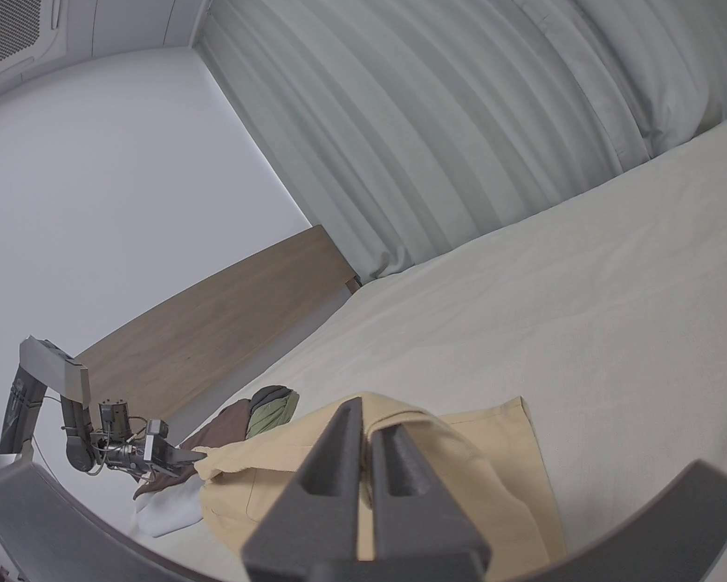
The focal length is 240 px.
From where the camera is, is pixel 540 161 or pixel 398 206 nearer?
pixel 540 161

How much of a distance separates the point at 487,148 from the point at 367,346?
82.2 cm

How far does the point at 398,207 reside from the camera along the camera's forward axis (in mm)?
1127

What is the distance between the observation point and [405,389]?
373 millimetres

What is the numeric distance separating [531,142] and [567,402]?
2.897 feet

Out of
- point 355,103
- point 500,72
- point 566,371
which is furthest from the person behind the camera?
point 355,103

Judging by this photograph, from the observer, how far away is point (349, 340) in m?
0.739

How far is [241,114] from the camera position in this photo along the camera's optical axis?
1271 millimetres

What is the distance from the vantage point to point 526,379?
241 millimetres

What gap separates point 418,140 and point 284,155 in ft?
2.653

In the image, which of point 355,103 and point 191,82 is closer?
point 355,103

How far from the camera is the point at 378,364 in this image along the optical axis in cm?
50.1

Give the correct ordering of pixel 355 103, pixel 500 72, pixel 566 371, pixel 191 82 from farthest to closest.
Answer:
pixel 191 82
pixel 355 103
pixel 500 72
pixel 566 371

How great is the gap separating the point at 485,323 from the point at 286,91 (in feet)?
4.930

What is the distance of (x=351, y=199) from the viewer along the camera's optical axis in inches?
48.43

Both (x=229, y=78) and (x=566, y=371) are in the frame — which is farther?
(x=229, y=78)

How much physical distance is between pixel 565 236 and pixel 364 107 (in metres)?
0.932

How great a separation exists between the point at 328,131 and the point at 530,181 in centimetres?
95.7

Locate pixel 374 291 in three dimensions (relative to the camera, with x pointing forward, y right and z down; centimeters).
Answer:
(114.3, 5.4, 0.4)

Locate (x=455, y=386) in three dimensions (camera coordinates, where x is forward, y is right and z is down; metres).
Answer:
(0.311, 0.126, 0.132)

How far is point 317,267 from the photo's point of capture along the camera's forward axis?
133.9 cm

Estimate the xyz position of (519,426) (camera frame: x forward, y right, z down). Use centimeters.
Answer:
(19.2, 15.0, 13.3)

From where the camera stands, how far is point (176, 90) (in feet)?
3.471
